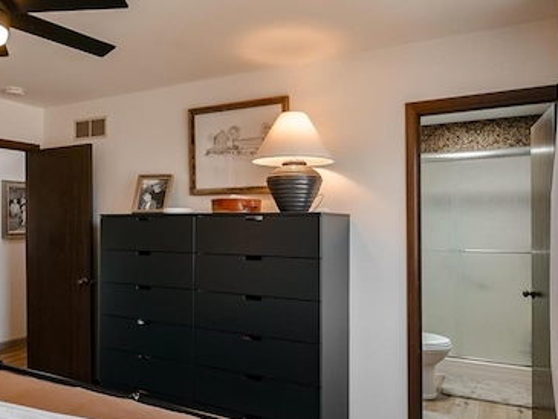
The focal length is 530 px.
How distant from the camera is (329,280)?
2885mm

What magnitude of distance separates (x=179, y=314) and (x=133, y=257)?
51 centimetres

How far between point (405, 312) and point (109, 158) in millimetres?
2468

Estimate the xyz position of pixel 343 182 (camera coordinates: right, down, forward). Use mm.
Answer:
(372, -157, 3290)

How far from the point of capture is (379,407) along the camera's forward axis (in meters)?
3.14

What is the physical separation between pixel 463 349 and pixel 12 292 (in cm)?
442

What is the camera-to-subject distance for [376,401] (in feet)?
10.3

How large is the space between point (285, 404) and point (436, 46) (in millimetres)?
2128

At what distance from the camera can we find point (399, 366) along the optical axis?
311cm

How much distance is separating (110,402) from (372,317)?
6.08 ft

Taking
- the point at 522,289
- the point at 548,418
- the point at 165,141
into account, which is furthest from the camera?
the point at 522,289

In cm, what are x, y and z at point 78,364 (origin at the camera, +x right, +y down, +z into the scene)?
(-156, 121, 387)

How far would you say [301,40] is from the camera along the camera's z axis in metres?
3.01

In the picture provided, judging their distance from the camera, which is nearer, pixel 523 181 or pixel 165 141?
pixel 165 141

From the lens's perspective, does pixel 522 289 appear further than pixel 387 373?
Yes

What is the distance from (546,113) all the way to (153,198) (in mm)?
2466

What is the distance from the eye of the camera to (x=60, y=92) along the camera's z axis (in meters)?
3.87

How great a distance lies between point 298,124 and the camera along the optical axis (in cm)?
303

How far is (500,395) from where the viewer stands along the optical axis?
4.26m

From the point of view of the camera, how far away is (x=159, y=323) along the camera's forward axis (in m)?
3.22

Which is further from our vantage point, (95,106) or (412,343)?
(95,106)

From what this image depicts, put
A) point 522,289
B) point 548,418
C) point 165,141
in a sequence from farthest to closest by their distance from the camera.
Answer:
1. point 522,289
2. point 165,141
3. point 548,418

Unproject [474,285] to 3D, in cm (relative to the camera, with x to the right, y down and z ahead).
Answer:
(166, 66, 482)
